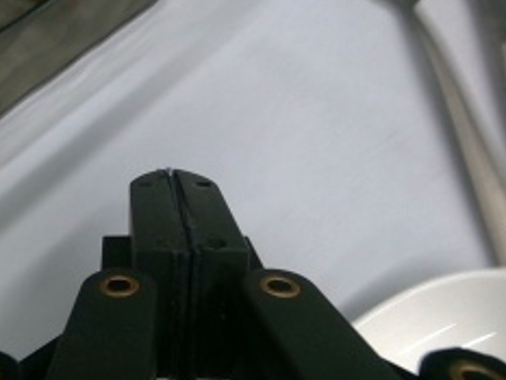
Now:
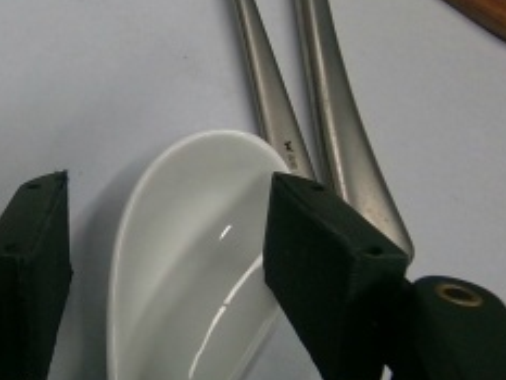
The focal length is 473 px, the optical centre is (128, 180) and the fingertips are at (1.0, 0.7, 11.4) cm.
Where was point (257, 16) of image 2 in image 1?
[456, 90]
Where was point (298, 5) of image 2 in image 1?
[500, 80]
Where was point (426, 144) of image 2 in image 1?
out of view
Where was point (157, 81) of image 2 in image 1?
[366, 161]
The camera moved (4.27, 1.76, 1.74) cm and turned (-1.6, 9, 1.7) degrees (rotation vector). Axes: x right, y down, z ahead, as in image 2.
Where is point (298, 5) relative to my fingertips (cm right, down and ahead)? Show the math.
In image 1: (500, 80)
Lens distortion: small
With the camera's turn undone = (500, 80) rotated by (1.6, -9, -1.7) degrees = (391, 68)
Parallax in x = 391 − 298 = 93 px
Pixels from centre = 391 − 128 = 263 px
Depth = (focal length × move right − pixels from centre × move ahead) ÷ parallax = (473 × 4.27 − 263 × 1.74) ÷ 93 = (2019.71 − 457.62) ÷ 93 = 1562.09 ÷ 93 = 16.8 cm
Right of the camera = (x − centre x) × depth ÷ focal length = (298 − 128) × 16.8 ÷ 473 = 6.0 cm
Down from the camera = (y − centre y) × depth ÷ focal length = (5 − 180) × 16.8 ÷ 473 = -6.2 cm
Offset = (right, down, depth) − fingertips = (6.0, -6.2, 16.8) − (1.0, 0.7, 11.4) = (5.0, -6.9, 5.4) cm
If I closed now, would that point be between the fingertips? no
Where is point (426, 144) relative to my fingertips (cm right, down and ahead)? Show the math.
In image 1: out of view, so can't triangulate
Estimated depth ≈ 14.5 cm
Right of the camera = (x − centre x) × depth ÷ focal length = (426 − 128) × 14.5 ÷ 473 = 9.1 cm
Down from the camera = (y − centre y) × depth ÷ focal length = (144 − 180) × 14.5 ÷ 473 = -1.1 cm
Offset = (right, down, depth) − fingertips = (9.1, -1.1, 14.5) − (1.0, 0.7, 11.4) = (8.1, -1.8, 3.1) cm
If I closed now, would that point be between the fingertips? no
